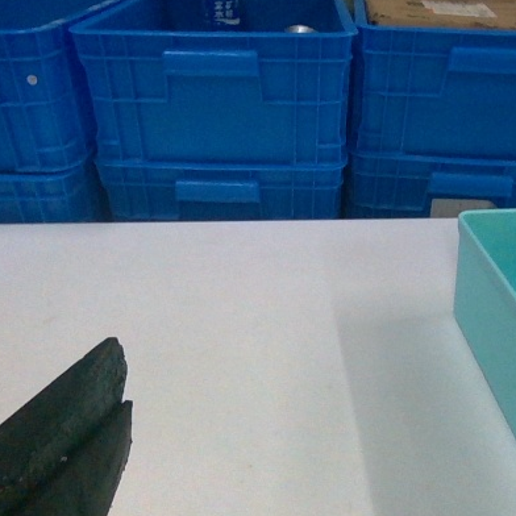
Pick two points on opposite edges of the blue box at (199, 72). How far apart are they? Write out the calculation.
Real size ~ 29.1 cm
Edge pixels: (87, 70), (348, 76)
Size in the image = sqrt((348 - 87)**2 + (76 - 70)**2) = 261 px
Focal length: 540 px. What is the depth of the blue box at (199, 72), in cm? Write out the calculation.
Distance = focal length * real size / size in the image = 540 * 29.1 / 261 = 60.2 cm
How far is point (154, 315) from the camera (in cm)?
49.7
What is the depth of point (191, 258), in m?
0.575
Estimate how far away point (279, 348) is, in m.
0.459
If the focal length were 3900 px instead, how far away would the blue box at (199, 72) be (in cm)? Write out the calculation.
Distance = focal length * real size / size in the image = 3900 * 29.1 / 261 = 434.8 cm
